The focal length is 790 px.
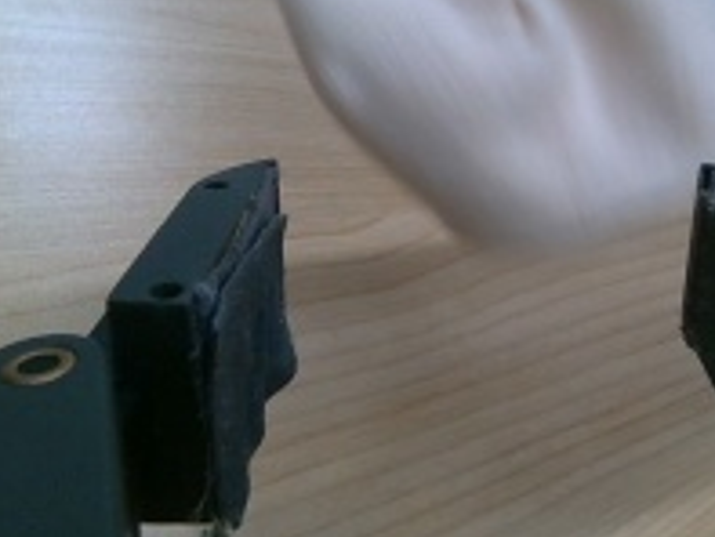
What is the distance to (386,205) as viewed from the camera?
0.656 ft

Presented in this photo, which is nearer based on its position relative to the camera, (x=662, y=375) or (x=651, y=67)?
(x=651, y=67)

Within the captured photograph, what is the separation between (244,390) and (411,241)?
0.366 ft

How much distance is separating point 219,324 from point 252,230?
0.055ft

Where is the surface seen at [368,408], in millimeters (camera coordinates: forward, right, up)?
(153, 2, -26)

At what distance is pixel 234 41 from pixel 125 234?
0.298 ft

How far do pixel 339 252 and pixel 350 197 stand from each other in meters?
0.020

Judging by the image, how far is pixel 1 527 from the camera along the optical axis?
5.6cm

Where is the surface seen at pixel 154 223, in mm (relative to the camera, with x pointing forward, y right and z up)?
(170, -43, 10)

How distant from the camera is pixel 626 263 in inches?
8.46

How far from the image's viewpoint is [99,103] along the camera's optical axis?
0.633ft

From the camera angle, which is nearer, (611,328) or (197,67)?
(611,328)

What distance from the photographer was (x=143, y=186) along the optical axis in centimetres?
17.7

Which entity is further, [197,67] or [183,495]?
[197,67]

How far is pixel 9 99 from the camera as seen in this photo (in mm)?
183

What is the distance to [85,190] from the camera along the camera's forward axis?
17.0cm

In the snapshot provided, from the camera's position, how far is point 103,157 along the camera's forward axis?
0.180 meters
